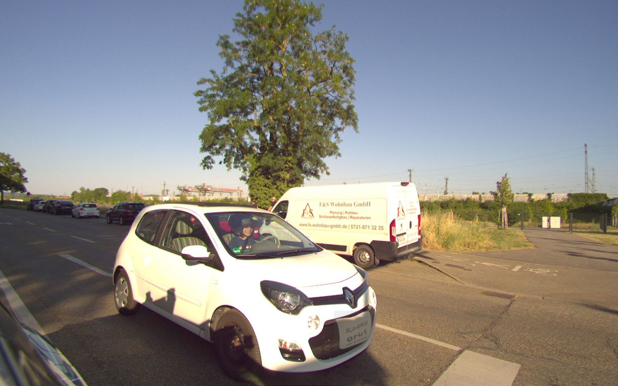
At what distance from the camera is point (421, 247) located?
999cm

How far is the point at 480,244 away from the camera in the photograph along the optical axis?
44.1 ft

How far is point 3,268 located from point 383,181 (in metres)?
9.12

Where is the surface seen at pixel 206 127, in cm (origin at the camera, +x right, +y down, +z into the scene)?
(-673, -431, 2221)

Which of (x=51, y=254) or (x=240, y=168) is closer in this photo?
(x=51, y=254)

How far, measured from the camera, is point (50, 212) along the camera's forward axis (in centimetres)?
3790

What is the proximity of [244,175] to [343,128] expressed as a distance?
28.8 feet

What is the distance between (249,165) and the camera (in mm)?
22620

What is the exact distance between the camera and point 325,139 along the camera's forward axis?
20718 mm

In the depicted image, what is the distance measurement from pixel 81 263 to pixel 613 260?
1593 centimetres

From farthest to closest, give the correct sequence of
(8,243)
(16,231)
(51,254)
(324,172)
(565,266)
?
1. (324,172)
2. (16,231)
3. (8,243)
4. (565,266)
5. (51,254)

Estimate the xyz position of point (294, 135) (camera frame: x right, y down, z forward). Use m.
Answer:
(-0.65, -3.57, 20.88)

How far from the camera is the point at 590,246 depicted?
51.0 feet

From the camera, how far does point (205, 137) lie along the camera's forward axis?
19258 mm

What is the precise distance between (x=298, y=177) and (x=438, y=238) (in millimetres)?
10525

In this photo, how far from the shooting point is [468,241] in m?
13.4

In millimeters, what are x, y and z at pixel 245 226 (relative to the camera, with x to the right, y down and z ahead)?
(-782, 448, 4274)

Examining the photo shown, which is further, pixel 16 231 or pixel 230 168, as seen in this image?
pixel 230 168

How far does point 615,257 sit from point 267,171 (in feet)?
57.7

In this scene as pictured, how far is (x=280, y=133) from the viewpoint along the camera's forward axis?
2077 centimetres

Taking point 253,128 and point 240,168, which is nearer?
point 253,128

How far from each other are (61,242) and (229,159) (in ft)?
39.9

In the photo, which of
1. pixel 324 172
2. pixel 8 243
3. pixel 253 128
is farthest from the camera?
pixel 324 172
